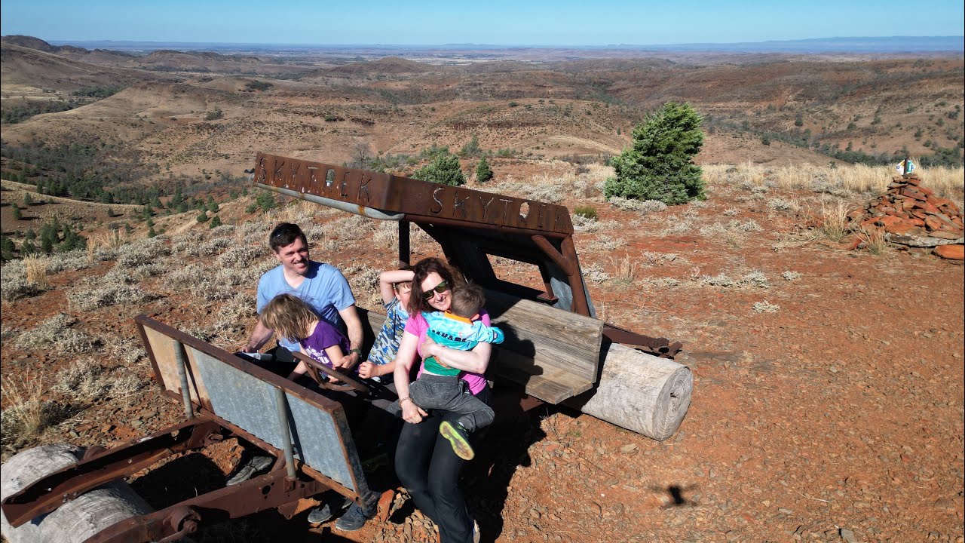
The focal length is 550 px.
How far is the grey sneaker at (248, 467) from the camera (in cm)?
379.3
